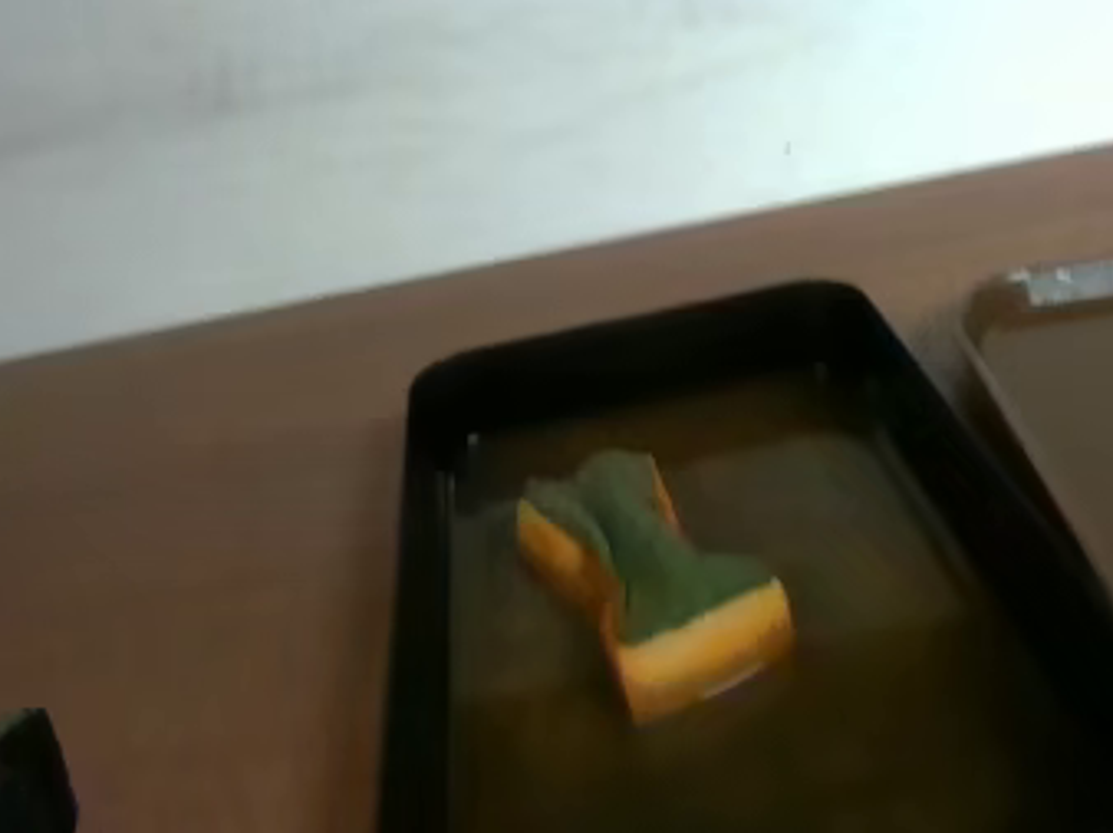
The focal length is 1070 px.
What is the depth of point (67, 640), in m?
0.394
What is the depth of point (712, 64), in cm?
57.3
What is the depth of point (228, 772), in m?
0.328
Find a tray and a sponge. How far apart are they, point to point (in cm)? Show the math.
Tray: at (867, 818), depth ≈ 27.4 cm
Sponge: at (683, 607), depth ≈ 31.7 cm
Gap in the image plane ≈ 6.3 cm
Depth gap = 31.7 − 27.4 = 4.3 cm
Straight-line distance = √(gap in the image plane² + depth gap²) = √(6.3² + 4.3²) = 7.6 cm
